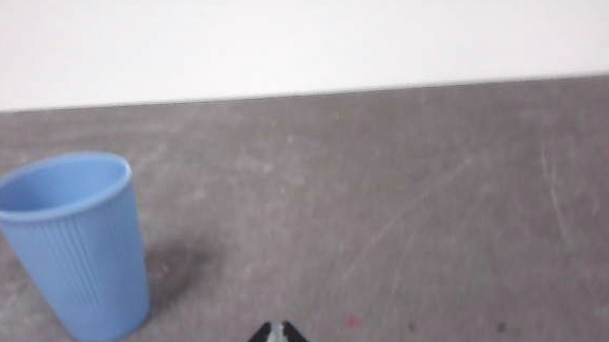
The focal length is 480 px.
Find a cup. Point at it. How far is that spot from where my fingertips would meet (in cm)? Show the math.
Where the fingertips would meet: pixel (276, 334), depth ≈ 13.4 cm
Cup: pixel (72, 243), depth ≈ 25.5 cm
Ahead = object depth − fingertip depth = 25.5 − 13.4 = 12.1 cm
Right of the fingertips ≈ -10.8 cm
Down from the fingertips ≈ -2.5 cm
Total distance = √(ahead² + right² + down²) = √(12.1² + (-10.8)² + (-2.5)²) = 16.4 cm
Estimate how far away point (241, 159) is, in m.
0.545
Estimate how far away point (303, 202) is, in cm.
44.6
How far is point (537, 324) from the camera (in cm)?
29.0
